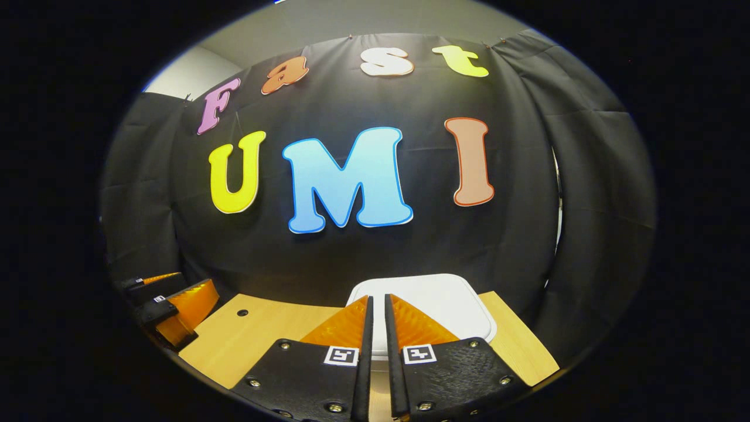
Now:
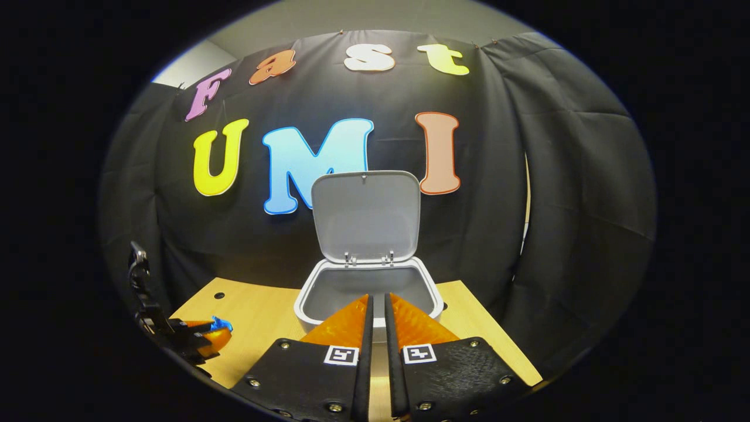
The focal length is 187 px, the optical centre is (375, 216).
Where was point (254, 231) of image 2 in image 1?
[279, 249]
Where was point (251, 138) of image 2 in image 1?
[270, 151]
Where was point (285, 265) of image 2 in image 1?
[315, 283]
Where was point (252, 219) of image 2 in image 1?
[277, 237]
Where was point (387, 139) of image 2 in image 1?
[417, 149]
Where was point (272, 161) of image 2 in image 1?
[295, 176]
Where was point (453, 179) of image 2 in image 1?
[487, 187]
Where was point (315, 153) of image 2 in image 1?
[341, 167]
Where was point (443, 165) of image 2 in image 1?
[476, 174]
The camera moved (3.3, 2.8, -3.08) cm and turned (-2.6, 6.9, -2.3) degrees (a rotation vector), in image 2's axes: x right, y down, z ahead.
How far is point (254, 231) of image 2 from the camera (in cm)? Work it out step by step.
In image 1: (279, 249)
Lens distortion: too large to triangulate
Depth ≈ 54.2 cm
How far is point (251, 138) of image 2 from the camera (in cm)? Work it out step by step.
In image 1: (270, 151)
Lens distortion: too large to triangulate
Depth ≈ 47.3 cm
